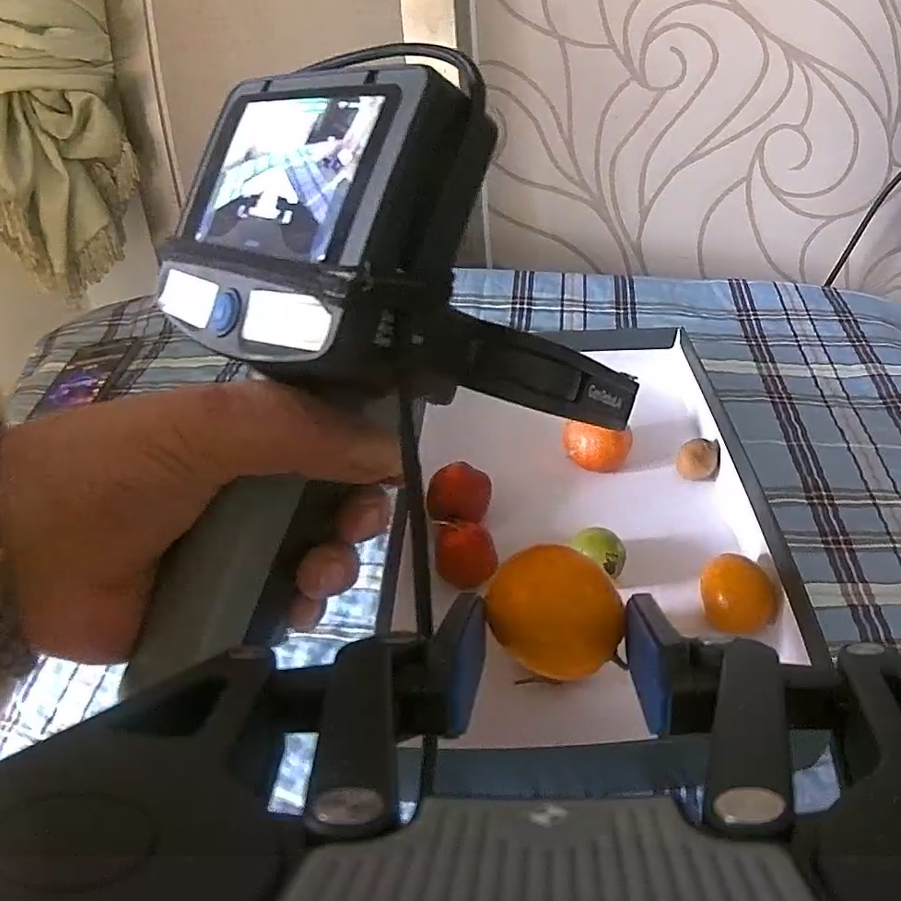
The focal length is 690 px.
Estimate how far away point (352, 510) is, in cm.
18.8
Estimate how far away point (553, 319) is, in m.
0.55
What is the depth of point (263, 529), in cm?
16.3
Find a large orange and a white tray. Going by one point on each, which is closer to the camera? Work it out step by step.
Large orange: at (736, 592), depth ≈ 28.0 cm
White tray: at (670, 521), depth ≈ 35.7 cm
Compare the depths: 28.0 < 35.7
Closer: large orange
